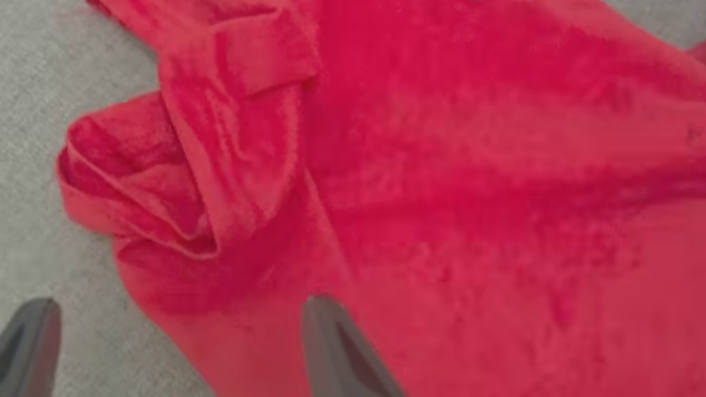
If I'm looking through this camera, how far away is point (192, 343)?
Point (192, 343) sits about 18.0 centimeters away.
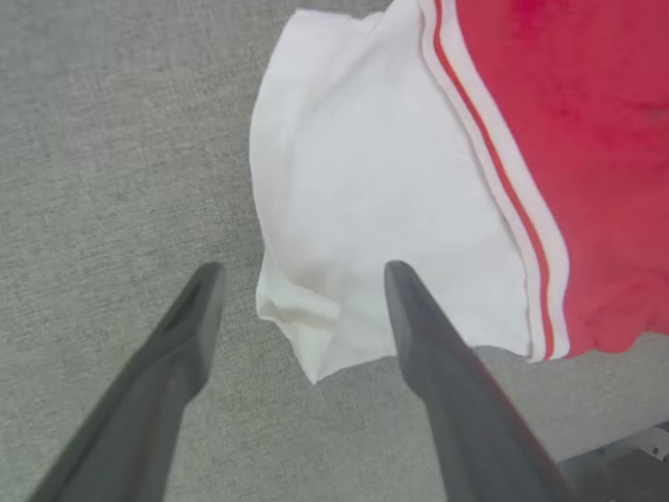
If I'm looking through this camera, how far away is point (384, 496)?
Point (384, 496) sits about 17.3 centimeters away.
